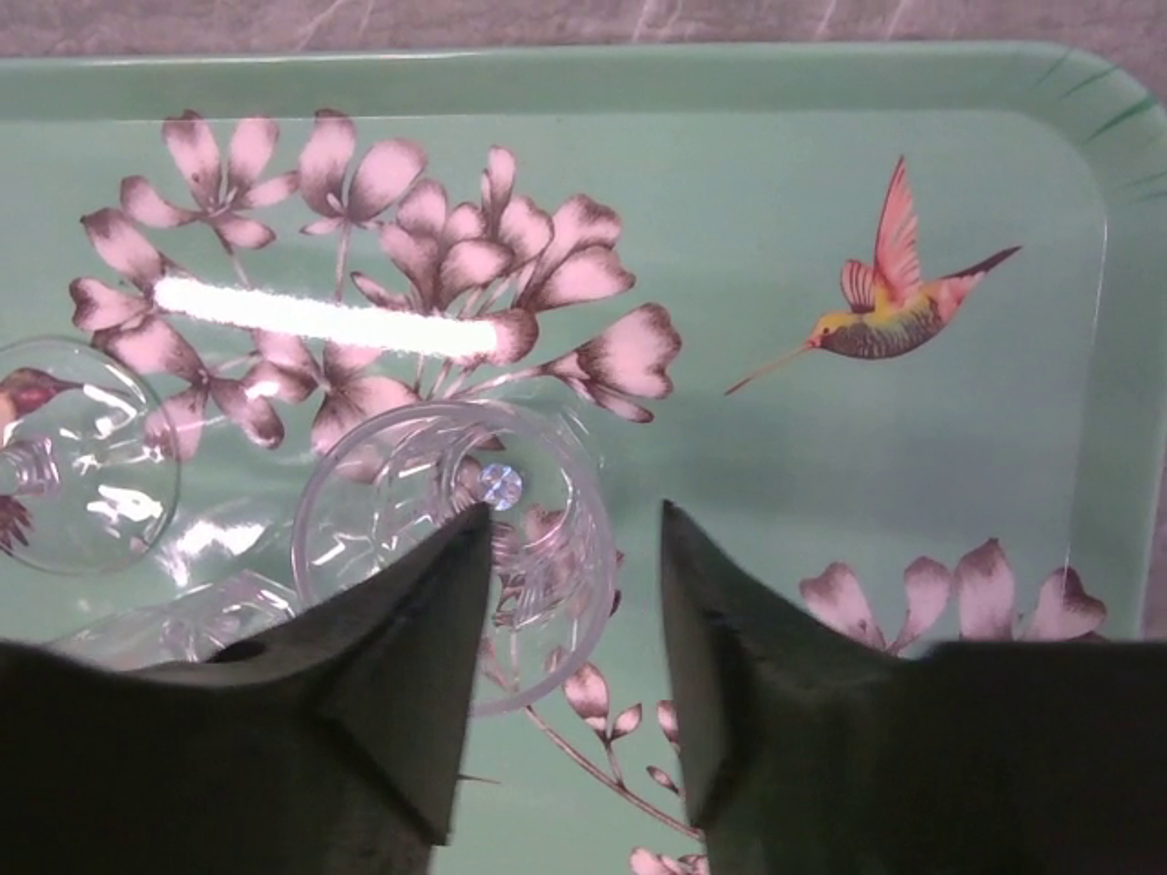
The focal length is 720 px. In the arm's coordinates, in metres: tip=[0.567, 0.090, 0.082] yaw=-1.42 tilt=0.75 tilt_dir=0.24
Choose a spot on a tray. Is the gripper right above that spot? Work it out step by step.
Tray: pixel (706, 183)
Spot straight below the gripper: (596, 472)
Offset right in the image ≈ 0.029 m
Offset up in the image ≈ 0.080 m
Image right, in the arm's axes = (cos(yaw), sin(yaw)) = (cos(-1.42), sin(-1.42)) = (0.150, -0.989)
Image up, in the arm's axes = (-sin(yaw), cos(yaw)) = (0.989, 0.150)
Move = offset right × image right + offset up × image up = 0.029 × (0.150, -0.989) + 0.080 × (0.989, 0.150) = (0.083, -0.017) m
Goal = tip + move = (0.567, 0.090) + (0.083, -0.017) = (0.650, 0.073) m
Length of the move = √(0.083² + (-0.017)²) = 0.085 m
Lined up (within 0.02 m)? 0.085 ≥ 0.02, so no
